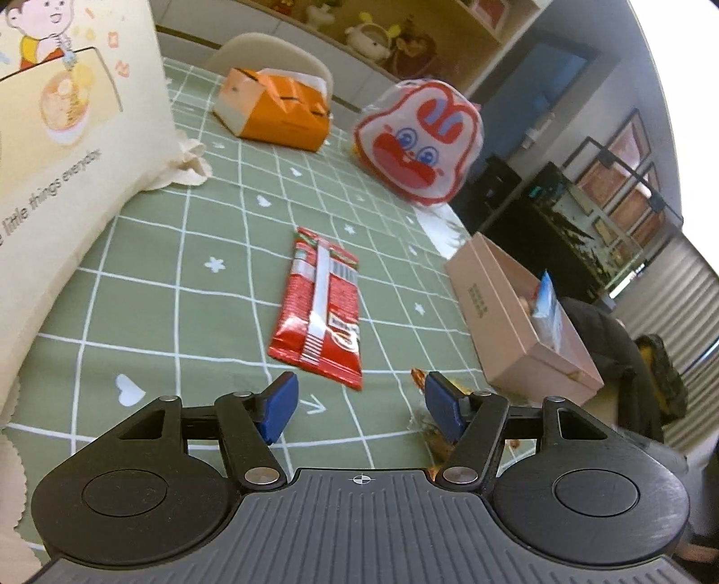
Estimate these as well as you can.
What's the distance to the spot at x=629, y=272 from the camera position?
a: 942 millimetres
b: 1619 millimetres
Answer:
b: 1619 millimetres
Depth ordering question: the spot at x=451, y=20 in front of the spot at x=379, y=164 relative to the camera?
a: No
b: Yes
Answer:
a: No
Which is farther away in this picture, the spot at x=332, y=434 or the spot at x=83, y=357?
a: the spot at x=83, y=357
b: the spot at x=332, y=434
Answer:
b: the spot at x=332, y=434
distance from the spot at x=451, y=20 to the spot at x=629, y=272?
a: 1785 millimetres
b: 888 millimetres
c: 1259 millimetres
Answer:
a: 1785 millimetres
